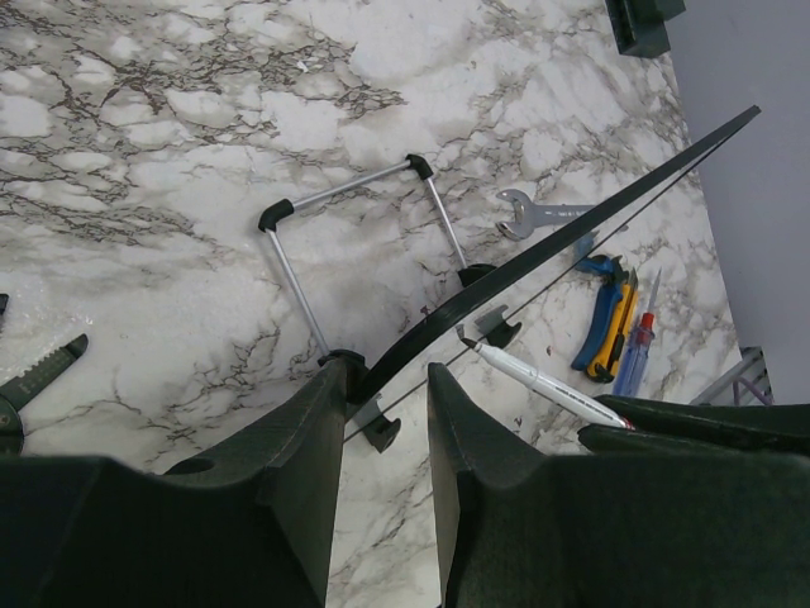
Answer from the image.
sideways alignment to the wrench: 0.13 m right
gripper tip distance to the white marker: 0.09 m
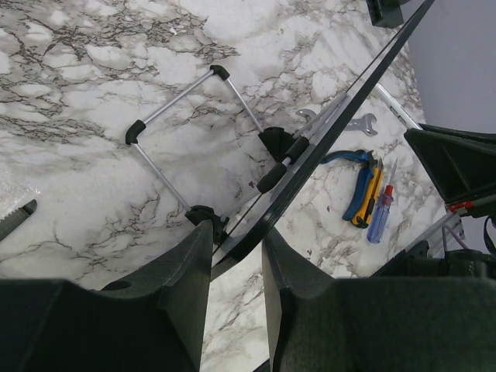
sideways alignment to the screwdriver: 0.23 m right
